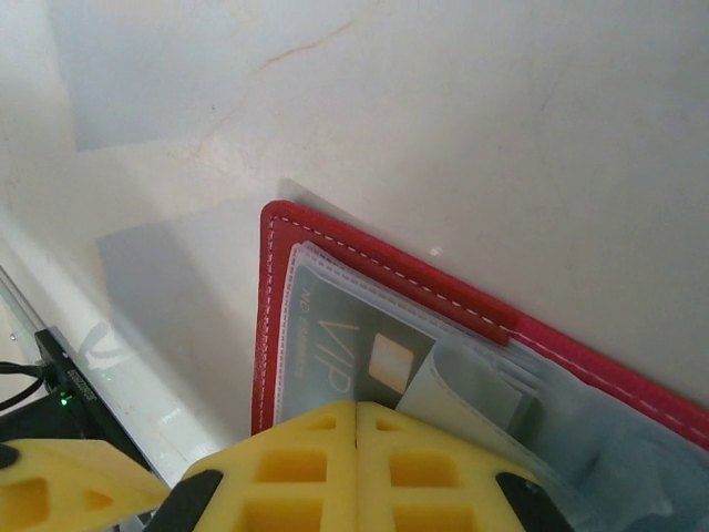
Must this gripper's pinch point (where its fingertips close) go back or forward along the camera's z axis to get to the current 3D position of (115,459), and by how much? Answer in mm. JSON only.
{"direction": "forward", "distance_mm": 32}

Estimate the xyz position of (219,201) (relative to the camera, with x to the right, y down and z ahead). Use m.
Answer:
(-0.036, -0.018, 0.119)

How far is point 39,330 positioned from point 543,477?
1.495 feet

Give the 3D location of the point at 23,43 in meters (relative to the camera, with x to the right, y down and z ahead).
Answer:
(-0.141, -0.095, 0.185)

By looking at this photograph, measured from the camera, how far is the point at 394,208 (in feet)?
0.26

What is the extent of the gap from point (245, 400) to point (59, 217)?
170mm

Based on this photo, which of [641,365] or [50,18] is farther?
[50,18]

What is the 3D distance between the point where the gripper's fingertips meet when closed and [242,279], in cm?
5.4

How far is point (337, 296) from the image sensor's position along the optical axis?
90mm

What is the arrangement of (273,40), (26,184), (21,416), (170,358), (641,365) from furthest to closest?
1. (21,416)
2. (26,184)
3. (170,358)
4. (273,40)
5. (641,365)

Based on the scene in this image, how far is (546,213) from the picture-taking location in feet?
0.20

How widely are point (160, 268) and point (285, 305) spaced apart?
0.08m

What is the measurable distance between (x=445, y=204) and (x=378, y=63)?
0.085ft

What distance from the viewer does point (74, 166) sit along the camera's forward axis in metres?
0.19

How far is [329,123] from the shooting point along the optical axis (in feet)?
0.27

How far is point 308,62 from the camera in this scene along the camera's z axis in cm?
8.2

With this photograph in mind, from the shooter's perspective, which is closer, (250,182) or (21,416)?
(250,182)

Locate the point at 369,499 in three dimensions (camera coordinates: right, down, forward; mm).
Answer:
(2, 31, 57)

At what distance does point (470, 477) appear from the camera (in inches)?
2.46

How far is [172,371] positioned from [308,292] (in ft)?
0.41

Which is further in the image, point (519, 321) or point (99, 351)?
point (99, 351)

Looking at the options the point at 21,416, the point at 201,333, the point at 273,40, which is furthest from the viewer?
the point at 21,416

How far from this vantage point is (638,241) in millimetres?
55

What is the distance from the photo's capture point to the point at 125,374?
0.25 meters

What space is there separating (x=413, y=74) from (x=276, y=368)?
0.269ft

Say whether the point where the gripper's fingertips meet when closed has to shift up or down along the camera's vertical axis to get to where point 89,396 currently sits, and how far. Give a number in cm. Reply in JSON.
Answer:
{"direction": "down", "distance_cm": 6.4}

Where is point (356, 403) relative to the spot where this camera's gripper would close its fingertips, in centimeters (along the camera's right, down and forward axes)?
(-0.1, -0.6, -0.6)
